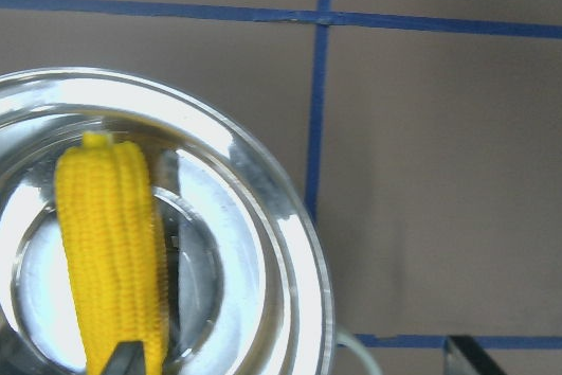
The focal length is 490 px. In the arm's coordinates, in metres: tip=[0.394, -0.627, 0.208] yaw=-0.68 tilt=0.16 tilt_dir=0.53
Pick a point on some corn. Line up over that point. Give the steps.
Corn: at (108, 217)
Where the gripper would land: (262, 269)
Offset right in the picture ≈ -0.089 m
Offset up in the picture ≈ 0.039 m
Picture right, in the arm's axes = (cos(yaw), sin(yaw)) = (cos(-0.68), sin(-0.68)) = (0.778, -0.629)
Picture up, in the arm's axes = (-sin(yaw), cos(yaw)) = (0.629, 0.778)
Move = offset right × picture right + offset up × picture up = -0.089 × (0.778, -0.629) + 0.039 × (0.629, 0.778) = (-0.045, 0.086) m
Goal = tip + move = (0.394, -0.627) + (-0.045, 0.086) = (0.349, -0.541) m
Length of the move = √((-0.045)² + 0.086²) = 0.097 m
Lined up before the move (within 0.02 m)? 0.097 ≥ 0.02, so no
